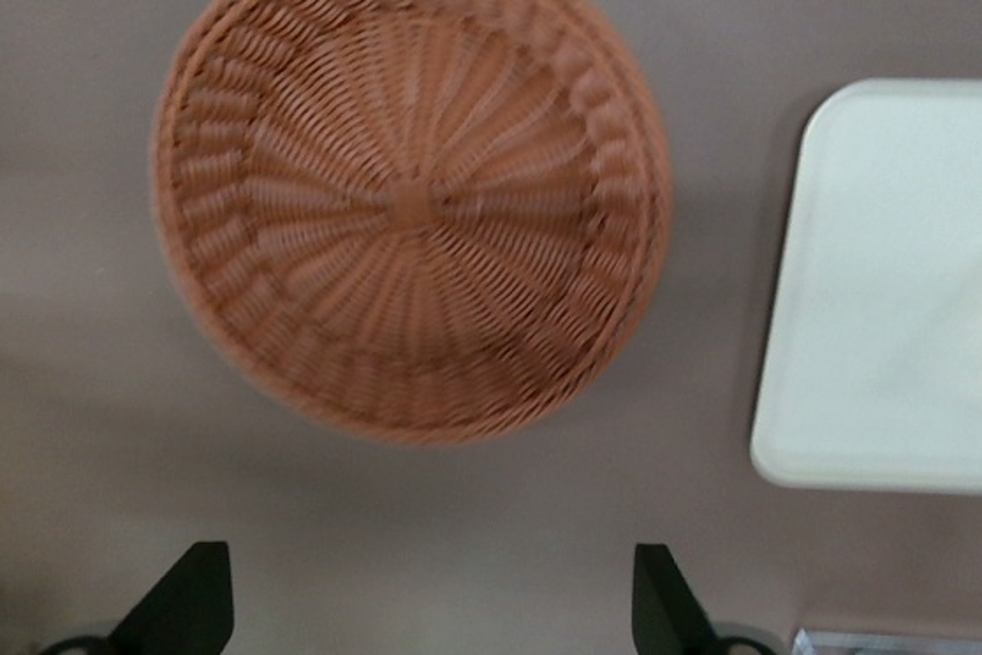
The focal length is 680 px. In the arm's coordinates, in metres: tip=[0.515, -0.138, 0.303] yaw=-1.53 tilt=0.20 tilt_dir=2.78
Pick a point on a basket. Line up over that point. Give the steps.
Basket: at (410, 173)
Going straight down, the gripper lands at: (502, 260)
Gap right in the image: about -0.055 m
Gap up in the image: about 0.054 m
Image right, in the arm's axes = (cos(yaw), sin(yaw)) = (cos(-1.53), sin(-1.53)) = (0.041, -0.999)
Image up, in the arm's axes = (-sin(yaw), cos(yaw)) = (0.999, 0.041)
Move = gap right * image right + gap up * image up = -0.055 * (0.041, -0.999) + 0.054 * (0.999, 0.041) = (0.052, 0.057) m
Target = tip + move = (0.515, -0.138) + (0.052, 0.057) = (0.567, -0.081) m
Distance to move = sqrt(0.052^2 + 0.057^2) = 0.077 m
Lined up before the move (within 0.02 m)? 0.077 >= 0.02, so no
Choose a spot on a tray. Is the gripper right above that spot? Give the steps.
Tray: at (907, 291)
Going straight down, the gripper lands at: (502, 260)
Gap right in the image: about 0.257 m
Gap up in the image: about -0.020 m
Image right, in the arm's axes = (cos(yaw), sin(yaw)) = (cos(-1.53), sin(-1.53)) = (0.041, -0.999)
Image up, in the arm's axes = (-sin(yaw), cos(yaw)) = (0.999, 0.041)
Move = gap right * image right + gap up * image up = 0.257 * (0.041, -0.999) + (-0.020) * (0.999, 0.041) = (-0.009, -0.258) m
Target = tip + move = (0.515, -0.138) + (-0.009, -0.258) = (0.506, -0.396) m
Distance to move = sqrt((-0.009)^2 + (-0.258)^2) = 0.258 m
Lined up (within 0.02 m)? 0.258 >= 0.02, so no
